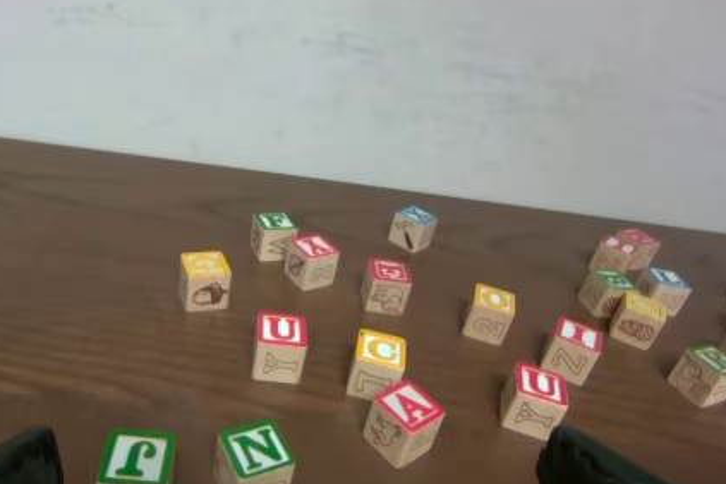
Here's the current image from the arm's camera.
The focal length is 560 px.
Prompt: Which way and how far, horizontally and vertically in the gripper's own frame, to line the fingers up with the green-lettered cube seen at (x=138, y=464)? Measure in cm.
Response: It's 6.9 centimeters to the left and 11.6 centimeters down.

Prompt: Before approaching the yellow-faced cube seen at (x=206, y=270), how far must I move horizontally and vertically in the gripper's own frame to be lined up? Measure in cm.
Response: Aligning the claw with the yellow-faced cube seen at (x=206, y=270) in the gripper frame takes 6.1 centimeters to the left and 10.2 centimeters down.

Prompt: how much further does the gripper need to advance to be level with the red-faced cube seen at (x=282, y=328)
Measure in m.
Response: Close to 0.219 meters.

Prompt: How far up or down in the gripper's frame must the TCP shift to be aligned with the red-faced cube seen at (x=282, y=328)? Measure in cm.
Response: In the gripper's frame, the vertical correction needed to align with the red-faced cube seen at (x=282, y=328) is 11.6 centimeters down.

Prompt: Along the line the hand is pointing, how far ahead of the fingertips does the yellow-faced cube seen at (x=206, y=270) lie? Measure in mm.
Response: Estimated 270 millimeters.

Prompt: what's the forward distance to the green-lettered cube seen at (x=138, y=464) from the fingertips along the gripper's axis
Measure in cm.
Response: 11.0 centimeters more.

